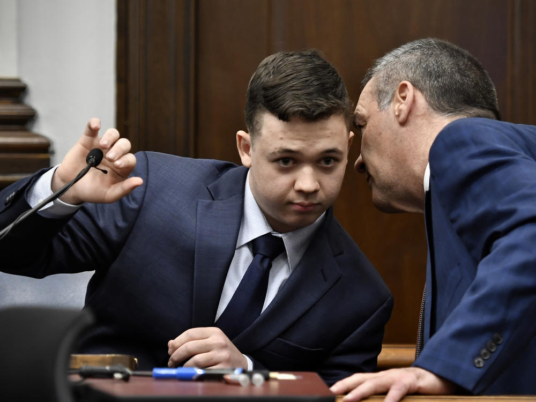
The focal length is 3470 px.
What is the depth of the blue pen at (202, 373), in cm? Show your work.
Opposite edges: (151, 374), (242, 373)
True size across the view ≈ 11.4 cm
Size in the image = sqrt((242 - 151)^2 + (374 - 373)^2) = 91 px
Distance from the camera = focal length * true size / size in the image = 3470 * 11.4 / 91 = 434.7 cm
